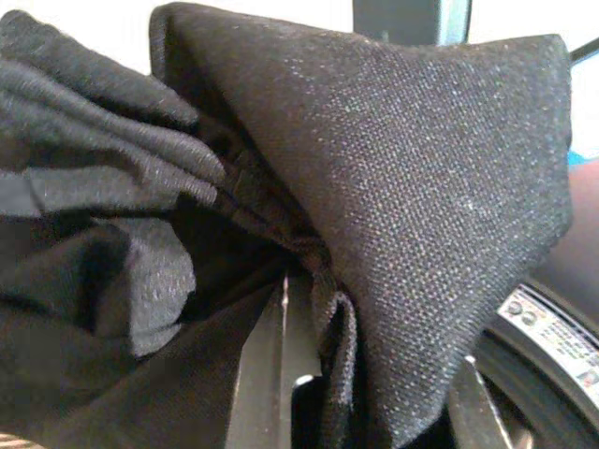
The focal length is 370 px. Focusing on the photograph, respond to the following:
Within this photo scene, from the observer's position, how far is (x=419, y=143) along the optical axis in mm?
80

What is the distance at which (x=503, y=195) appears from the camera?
0.254 ft

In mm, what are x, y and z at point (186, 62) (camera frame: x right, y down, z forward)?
(-32, -48, 105)

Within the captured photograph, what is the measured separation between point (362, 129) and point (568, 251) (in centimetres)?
18.8

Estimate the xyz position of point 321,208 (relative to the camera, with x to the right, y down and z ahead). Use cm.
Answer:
(0.5, -0.4, 8.0)

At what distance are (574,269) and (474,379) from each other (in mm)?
174

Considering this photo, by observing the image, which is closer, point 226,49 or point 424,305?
point 424,305

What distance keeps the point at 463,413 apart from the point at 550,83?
80 mm

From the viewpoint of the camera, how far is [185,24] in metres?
0.102

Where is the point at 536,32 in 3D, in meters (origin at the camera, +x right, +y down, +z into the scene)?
(0.143, -0.117, 0.216)

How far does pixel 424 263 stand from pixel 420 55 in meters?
0.051

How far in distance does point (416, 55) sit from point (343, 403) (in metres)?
0.079

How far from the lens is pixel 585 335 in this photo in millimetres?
194

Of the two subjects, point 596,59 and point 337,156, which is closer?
point 337,156

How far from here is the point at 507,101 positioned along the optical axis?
84mm

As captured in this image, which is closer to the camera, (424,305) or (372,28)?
(424,305)

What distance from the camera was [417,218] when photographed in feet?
0.246

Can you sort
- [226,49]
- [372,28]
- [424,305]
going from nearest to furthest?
[424,305]
[226,49]
[372,28]

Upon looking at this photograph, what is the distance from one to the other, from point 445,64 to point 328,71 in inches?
1.11

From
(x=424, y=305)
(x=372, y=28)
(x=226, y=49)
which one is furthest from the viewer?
(x=372, y=28)

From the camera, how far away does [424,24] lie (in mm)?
195

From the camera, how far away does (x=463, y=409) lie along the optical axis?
6.6cm

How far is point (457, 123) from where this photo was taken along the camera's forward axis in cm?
8.2
